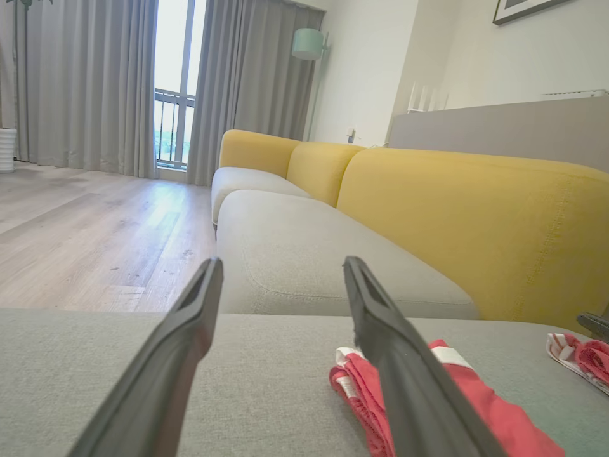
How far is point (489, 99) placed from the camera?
1587 millimetres

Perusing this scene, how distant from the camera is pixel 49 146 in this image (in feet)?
9.630

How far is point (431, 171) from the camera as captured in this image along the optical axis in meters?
1.055

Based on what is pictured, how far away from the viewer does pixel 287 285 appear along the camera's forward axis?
0.597 metres

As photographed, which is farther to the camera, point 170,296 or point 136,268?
point 136,268

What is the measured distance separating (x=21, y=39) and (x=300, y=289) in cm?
384.4

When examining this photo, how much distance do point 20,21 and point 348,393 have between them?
4118 mm

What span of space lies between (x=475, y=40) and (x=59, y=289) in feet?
7.362

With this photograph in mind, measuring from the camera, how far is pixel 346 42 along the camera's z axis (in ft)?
8.938

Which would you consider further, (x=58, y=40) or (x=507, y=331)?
(x=58, y=40)

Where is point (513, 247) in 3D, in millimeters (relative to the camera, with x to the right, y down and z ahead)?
(473, 43, 730)

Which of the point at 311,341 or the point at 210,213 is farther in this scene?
the point at 210,213

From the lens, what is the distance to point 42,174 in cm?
256.9

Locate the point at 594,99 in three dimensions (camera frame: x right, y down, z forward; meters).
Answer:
(0.809, -0.361, 0.903)

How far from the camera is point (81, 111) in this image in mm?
2980

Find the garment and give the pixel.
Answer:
(484, 412)

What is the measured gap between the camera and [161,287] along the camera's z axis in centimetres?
113.6

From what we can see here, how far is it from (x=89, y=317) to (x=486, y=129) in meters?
1.398
